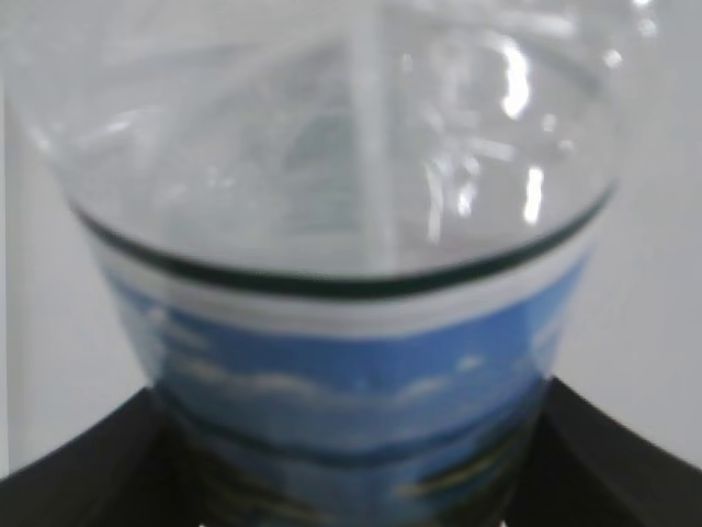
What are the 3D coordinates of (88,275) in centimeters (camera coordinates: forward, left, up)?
(38.9, 19.0, -2.3)

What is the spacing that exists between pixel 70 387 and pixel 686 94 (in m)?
0.45

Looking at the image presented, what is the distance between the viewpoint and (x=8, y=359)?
39.0cm

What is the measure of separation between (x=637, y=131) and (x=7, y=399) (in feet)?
1.54

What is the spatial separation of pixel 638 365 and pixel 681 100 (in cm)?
16.4

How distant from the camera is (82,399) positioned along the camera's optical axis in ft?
1.26

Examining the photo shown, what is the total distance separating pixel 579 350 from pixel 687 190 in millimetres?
116

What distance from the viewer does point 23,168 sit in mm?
398

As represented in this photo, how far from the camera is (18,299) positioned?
1.282ft

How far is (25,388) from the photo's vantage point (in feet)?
1.27

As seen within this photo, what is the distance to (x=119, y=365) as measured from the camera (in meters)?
0.39

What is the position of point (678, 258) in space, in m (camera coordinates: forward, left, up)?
(0.325, -0.194, -0.009)

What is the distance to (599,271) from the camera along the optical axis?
346 mm

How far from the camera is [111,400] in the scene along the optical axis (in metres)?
0.38

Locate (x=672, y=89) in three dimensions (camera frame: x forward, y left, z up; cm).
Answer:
(33.0, -19.4, 9.4)

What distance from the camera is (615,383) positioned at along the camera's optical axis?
34.6 cm

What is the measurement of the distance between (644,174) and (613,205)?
0.03 meters

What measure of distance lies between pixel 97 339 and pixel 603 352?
0.34 metres
